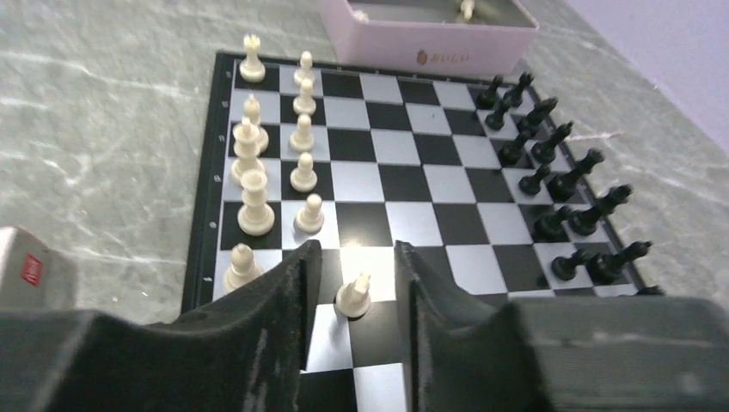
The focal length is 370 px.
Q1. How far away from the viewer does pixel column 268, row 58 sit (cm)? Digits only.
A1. 28.7

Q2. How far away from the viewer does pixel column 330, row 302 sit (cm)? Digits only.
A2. 19.0

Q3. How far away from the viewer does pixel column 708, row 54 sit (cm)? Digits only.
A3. 40.6

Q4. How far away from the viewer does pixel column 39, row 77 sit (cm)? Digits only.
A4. 24.9

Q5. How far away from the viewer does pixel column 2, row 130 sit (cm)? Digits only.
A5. 22.1

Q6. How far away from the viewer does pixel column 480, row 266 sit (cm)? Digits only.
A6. 22.3

